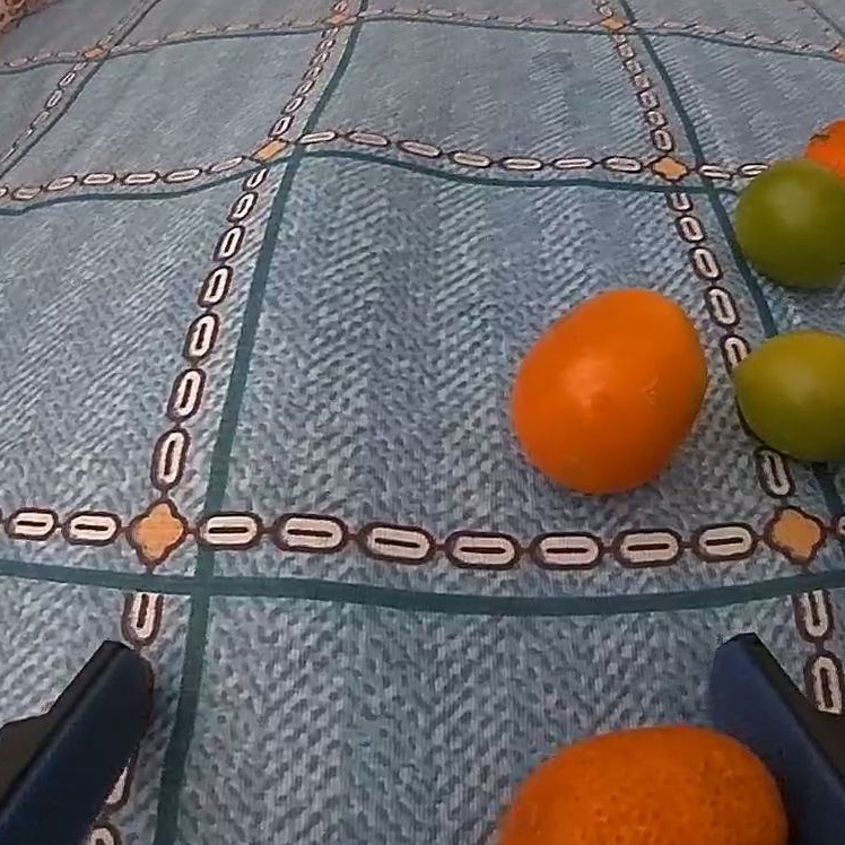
how wide would u say the orange fruit at [609, 391] is Answer: Approx. 1.2 inches.
